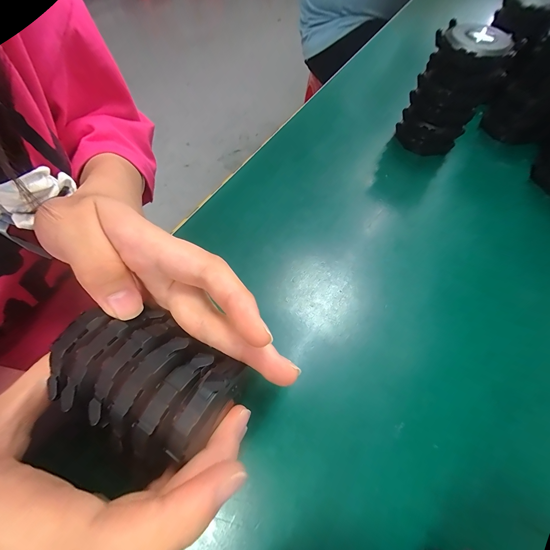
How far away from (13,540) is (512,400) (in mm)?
566

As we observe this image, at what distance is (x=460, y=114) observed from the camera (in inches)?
8.40

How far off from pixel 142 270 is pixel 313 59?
1030 millimetres

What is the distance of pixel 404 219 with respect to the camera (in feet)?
1.34

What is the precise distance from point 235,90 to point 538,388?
6.421 ft

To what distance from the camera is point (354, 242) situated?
0.58 metres

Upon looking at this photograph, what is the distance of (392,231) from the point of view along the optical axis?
1.489 feet

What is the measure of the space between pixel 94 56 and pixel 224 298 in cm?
26.3

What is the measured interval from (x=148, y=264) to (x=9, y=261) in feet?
0.52

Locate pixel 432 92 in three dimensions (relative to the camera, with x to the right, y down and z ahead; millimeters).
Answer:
(125, -145, 199)

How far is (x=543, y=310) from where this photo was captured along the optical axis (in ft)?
1.06

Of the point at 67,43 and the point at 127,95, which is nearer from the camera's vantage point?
the point at 67,43

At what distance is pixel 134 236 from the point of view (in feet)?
0.37

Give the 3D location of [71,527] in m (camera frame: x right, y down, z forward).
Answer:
(-0.057, 0.070, 0.070)

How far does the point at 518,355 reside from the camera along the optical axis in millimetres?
376

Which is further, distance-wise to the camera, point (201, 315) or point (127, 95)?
point (127, 95)

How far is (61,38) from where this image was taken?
19.4 cm

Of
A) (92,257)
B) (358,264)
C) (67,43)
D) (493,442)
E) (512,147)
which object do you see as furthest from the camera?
(358,264)

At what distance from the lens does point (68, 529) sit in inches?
2.75

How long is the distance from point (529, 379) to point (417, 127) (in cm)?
40.3

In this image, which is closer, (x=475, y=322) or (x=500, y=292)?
(x=500, y=292)

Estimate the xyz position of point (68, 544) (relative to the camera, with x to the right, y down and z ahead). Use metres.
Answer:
(-0.056, 0.073, 0.068)

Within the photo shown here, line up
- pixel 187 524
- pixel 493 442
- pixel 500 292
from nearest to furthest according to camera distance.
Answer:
pixel 187 524 < pixel 500 292 < pixel 493 442
